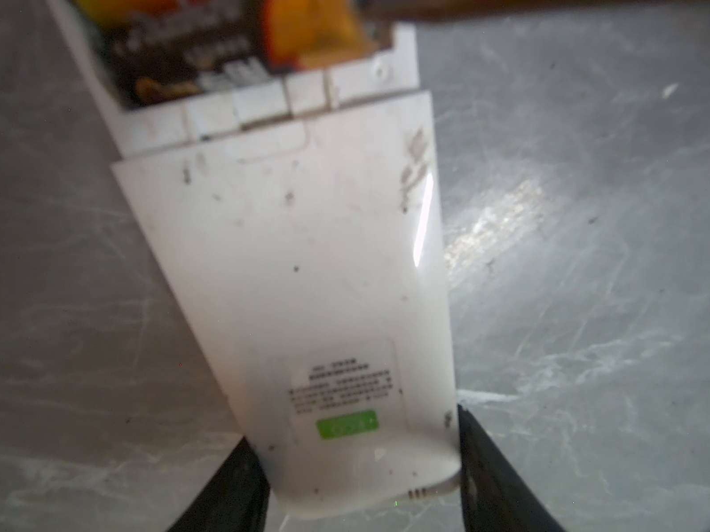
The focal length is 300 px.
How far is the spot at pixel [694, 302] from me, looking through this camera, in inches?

3.4 in

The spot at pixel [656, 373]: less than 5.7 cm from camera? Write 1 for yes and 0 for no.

0

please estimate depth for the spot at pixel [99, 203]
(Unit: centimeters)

6.8 cm

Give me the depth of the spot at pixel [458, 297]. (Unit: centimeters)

8.2 cm

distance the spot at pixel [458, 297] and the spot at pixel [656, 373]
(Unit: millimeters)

80 mm

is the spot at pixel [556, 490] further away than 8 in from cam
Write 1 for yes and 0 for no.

0

